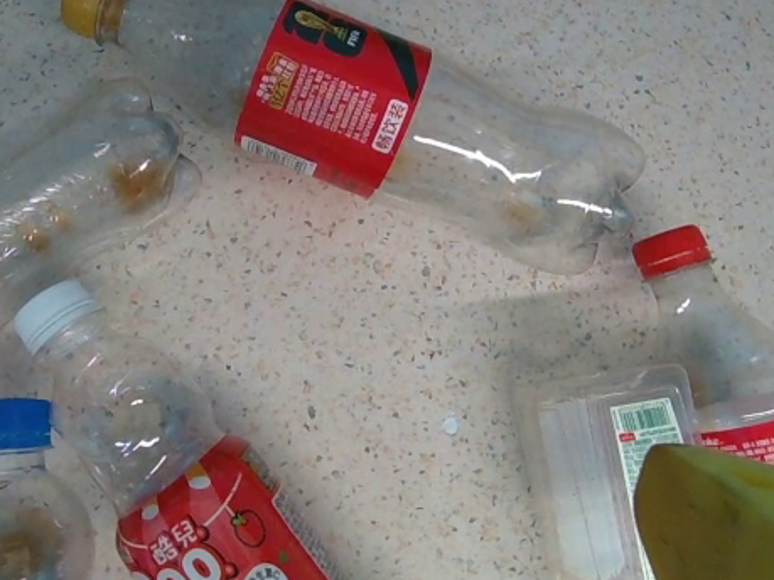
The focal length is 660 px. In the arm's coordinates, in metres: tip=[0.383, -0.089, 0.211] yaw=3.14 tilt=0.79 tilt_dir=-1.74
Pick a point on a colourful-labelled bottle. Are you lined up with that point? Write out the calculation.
Colourful-labelled bottle: pixel (208, 542)
Going straight down, the gripper lands at: (240, 455)
Error right in the picture ~ -0.010 m
Error up in the picture ~ -0.026 m
Picture right, in the arm's axes = (cos(yaw), sin(yaw)) = (cos(3.14), sin(3.14)) = (-1.000, 0.002)
Picture up, in the arm's axes = (-sin(yaw), cos(yaw)) = (-0.002, -1.000)
Move = error right * picture right + error up * picture up = -0.010 * (-1.000, 0.002) + (-0.026) * (-0.002, -1.000) = (0.010, 0.026) m
Target = tip + move = (0.383, -0.089) + (0.010, 0.026) = (0.393, -0.063) m
Distance to move = sqrt(0.010**2 + 0.026**2) = 0.028 m
Lined up (within 0.02 m)? 0.028 >= 0.02, so no
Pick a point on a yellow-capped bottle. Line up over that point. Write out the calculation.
Yellow-capped bottle: pixel (351, 120)
Going straight down, the gripper lands at: (240, 455)
Error right in the picture ~ 0.038 m
Error up in the picture ~ 0.126 m
Picture right, in the arm's axes = (cos(yaw), sin(yaw)) = (cos(3.14), sin(3.14)) = (-1.000, 0.002)
Picture up, in the arm's axes = (-sin(yaw), cos(yaw)) = (-0.002, -1.000)
Move = error right * picture right + error up * picture up = 0.038 * (-1.000, 0.002) + 0.126 * (-0.002, -1.000) = (-0.038, -0.126) m
Target = tip + move = (0.383, -0.089) + (-0.038, -0.126) = (0.345, -0.215) m
Distance to move = sqrt((-0.038)**2 + (-0.126)**2) = 0.132 m
Lined up before moving (within 0.02 m)? 0.132 >= 0.02, so no
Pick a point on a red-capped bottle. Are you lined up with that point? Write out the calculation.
Red-capped bottle: pixel (731, 373)
Going straight down, the gripper lands at: (240, 455)
Error right in the picture ~ 0.200 m
Error up in the picture ~ 0.033 m
Picture right, in the arm's axes = (cos(yaw), sin(yaw)) = (cos(3.14), sin(3.14)) = (-1.000, 0.002)
Picture up, in the arm's axes = (-sin(yaw), cos(yaw)) = (-0.002, -1.000)
Move = error right * picture right + error up * picture up = 0.200 * (-1.000, 0.002) + 0.033 * (-0.002, -1.000) = (-0.200, -0.033) m
Target = tip + move = (0.383, -0.089) + (-0.200, -0.033) = (0.183, -0.122) m
Distance to move = sqrt((-0.200)**2 + (-0.033)**2) = 0.203 m
Lined up (within 0.02 m)? 0.203 >= 0.02, so no
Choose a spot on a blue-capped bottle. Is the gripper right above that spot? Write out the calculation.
Blue-capped bottle: pixel (14, 525)
Going straight down, the gripper lands at: (240, 455)
Error right in the picture ~ -0.075 m
Error up in the picture ~ -0.023 m
Picture right, in the arm's axes = (cos(yaw), sin(yaw)) = (cos(3.14), sin(3.14)) = (-1.000, 0.002)
Picture up, in the arm's axes = (-sin(yaw), cos(yaw)) = (-0.002, -1.000)
Move = error right * picture right + error up * picture up = -0.075 * (-1.000, 0.002) + (-0.023) * (-0.002, -1.000) = (0.075, 0.023) m
Target = tip + move = (0.383, -0.089) + (0.075, 0.023) = (0.458, -0.066) m
Distance to move = sqrt(0.075**2 + 0.023**2) = 0.078 m
Lined up (within 0.02 m)? 0.078 >= 0.02, so no
